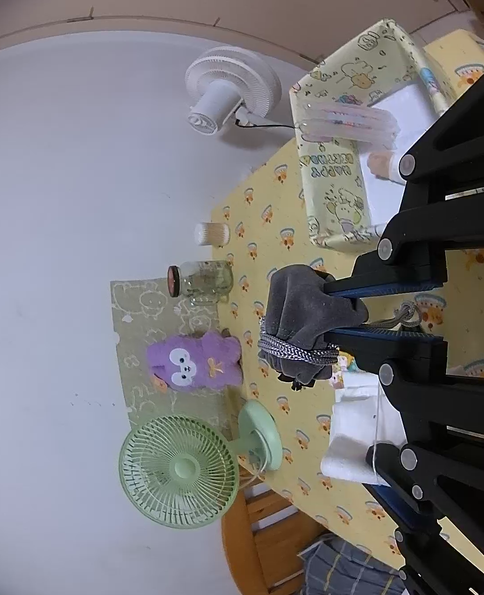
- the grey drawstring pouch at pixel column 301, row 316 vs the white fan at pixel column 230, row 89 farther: the white fan
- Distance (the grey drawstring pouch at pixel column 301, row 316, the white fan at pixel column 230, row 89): 29.8 in
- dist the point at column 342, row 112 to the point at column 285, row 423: 19.9 in
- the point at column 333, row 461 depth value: 4.8 in
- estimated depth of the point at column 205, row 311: 28.6 in
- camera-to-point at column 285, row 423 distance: 18.9 in
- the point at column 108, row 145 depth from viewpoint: 25.3 in
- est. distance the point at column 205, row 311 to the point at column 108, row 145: 22.4 in
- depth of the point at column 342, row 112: 8.7 in
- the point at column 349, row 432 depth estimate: 5.2 in
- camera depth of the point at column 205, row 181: 30.1 in
